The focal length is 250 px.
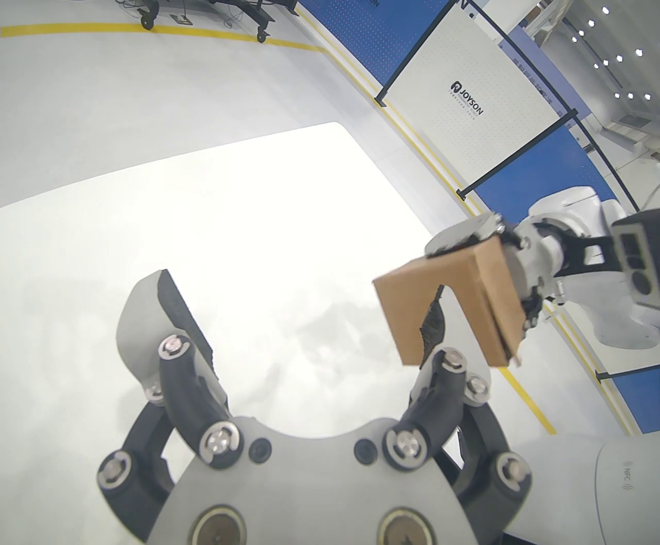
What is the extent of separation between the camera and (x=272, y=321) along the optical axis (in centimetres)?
34.4

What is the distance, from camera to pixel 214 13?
1837 millimetres

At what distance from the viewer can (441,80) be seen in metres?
2.338

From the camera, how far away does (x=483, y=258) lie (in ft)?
0.527

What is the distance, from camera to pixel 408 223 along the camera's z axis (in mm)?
666

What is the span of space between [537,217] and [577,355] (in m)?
3.735

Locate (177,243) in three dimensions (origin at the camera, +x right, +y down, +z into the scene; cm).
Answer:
(-17.8, -4.3, 31.4)

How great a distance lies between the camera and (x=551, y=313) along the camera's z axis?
2.682 m

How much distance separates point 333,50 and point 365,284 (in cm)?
350.6

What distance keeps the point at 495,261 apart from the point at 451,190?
3071 millimetres

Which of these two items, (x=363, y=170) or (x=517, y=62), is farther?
(x=517, y=62)

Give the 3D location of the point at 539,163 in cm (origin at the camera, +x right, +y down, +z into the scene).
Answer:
(216.0, -109.5, 222.9)

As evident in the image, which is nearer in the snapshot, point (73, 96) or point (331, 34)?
point (73, 96)

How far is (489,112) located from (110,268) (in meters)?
3.175

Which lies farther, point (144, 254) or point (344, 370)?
point (344, 370)

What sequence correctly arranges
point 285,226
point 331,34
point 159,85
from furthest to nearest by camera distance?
point 331,34 → point 159,85 → point 285,226

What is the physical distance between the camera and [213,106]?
54.53 inches

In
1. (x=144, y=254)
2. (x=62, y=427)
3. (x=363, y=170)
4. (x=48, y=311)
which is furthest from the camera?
(x=363, y=170)

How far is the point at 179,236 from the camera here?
31.9 centimetres

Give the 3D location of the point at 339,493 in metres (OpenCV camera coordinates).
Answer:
(0.005, 0.047, 0.052)

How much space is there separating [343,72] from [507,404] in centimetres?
347.3

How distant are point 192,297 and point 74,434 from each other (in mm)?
164

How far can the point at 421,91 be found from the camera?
2494mm
